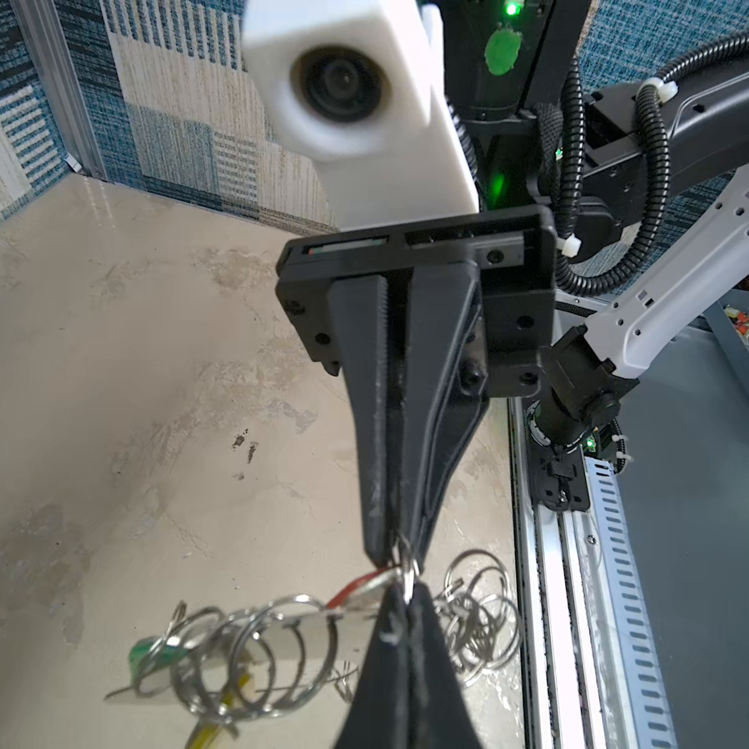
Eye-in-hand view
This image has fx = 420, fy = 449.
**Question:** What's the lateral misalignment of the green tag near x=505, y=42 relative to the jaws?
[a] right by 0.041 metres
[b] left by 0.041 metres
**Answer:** a

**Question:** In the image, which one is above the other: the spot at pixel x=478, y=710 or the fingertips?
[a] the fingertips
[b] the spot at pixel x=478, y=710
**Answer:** a

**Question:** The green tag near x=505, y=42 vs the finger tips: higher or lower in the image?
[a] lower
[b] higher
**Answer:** b

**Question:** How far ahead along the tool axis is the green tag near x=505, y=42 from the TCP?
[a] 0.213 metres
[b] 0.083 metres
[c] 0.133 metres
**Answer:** c

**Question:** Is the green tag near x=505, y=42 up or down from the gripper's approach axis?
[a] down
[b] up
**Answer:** b

